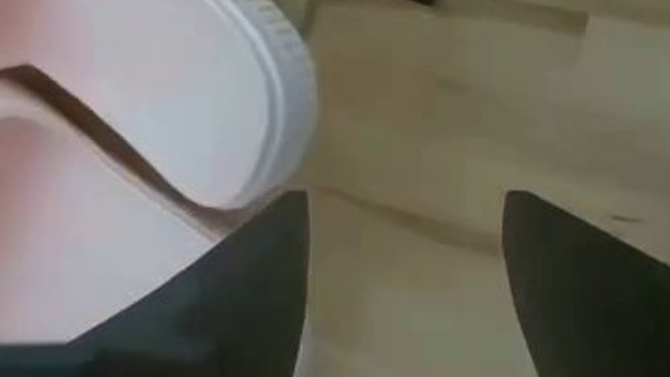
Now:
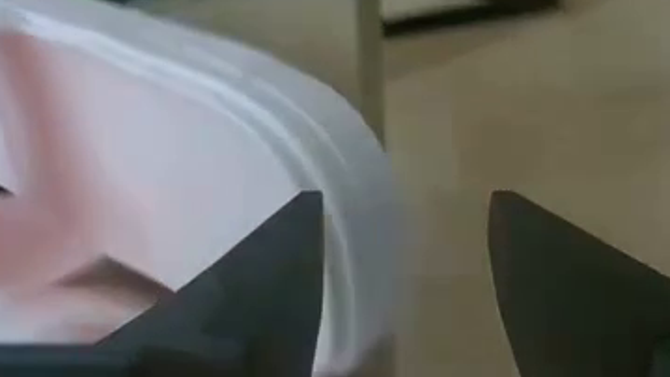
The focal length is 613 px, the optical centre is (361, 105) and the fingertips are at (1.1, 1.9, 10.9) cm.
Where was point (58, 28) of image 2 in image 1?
out of view
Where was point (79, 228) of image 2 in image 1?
[13, 36]
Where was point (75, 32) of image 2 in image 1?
out of view
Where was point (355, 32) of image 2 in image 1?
out of view
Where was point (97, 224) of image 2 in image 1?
[32, 40]
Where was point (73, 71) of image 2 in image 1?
out of view
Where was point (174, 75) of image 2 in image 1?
out of view
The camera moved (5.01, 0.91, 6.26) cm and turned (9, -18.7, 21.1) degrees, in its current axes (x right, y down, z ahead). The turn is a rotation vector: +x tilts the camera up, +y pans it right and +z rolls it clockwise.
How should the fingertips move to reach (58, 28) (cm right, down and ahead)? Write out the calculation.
Same point in image 1: out of view, so can't triangulate
Depth ≈ 16.2 cm
Right of the camera = (x − centre x) × depth ÷ focal length = (58 − 361) × 16.2 ÷ 613 = -8.0 cm
Down from the camera = (y − centre y) × depth ÷ focal length = (28 − 105) × 16.2 ÷ 613 = -2.0 cm
From the fingertips = (right, down, depth) − fingertips = (-8.0, -2.0, 16.2) − (1.1, 1.9, 10.9) = (-9.1, -3.9, 5.3) cm
Between the fingers? no
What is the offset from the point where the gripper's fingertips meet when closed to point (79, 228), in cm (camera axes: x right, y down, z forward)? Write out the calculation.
Same point in image 1: (13, 36)
Lens distortion: small
Corrected for the turn = (13, 36) rotated by (-9, 18.7, -21.1) degrees = (253, 215)
Shift in x = 253 − 79 = 174 px
Pixels from centre = 253 − 361 = -108 px
Depth = (focal length × move right − pixels from centre × move ahead) ÷ shift = (613 × 5.01 − (-108) × 6.26) ÷ 174 = (3071.13 − (-676.08)) ÷ 174 = 3747.21 ÷ 174 = 21.5 cm
Right of the camera = (x − centre x) × depth ÷ focal length = (79 − 361) × 21.5 ÷ 613 = -9.9 cm
Down from the camera = (y − centre y) × depth ÷ focal length = (228 − 105) × 21.5 ÷ 613 = 4.3 cm
From the fingertips = (right, down, depth) − fingertips = (-9.9, 4.3, 21.5) − (1.1, 1.9, 10.9) = (-11.0, 2.4, 10.6) cm
Between the fingers? no
